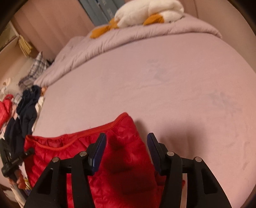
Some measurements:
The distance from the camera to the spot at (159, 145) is 8.6 centimeters.
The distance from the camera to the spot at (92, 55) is 50.2 centimeters.
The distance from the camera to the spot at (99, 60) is 46.6 centimeters.
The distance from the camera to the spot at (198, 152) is 13.5 centimeters.
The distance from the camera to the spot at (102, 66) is 40.8 centimeters.
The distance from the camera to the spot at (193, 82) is 20.8 centimeters.
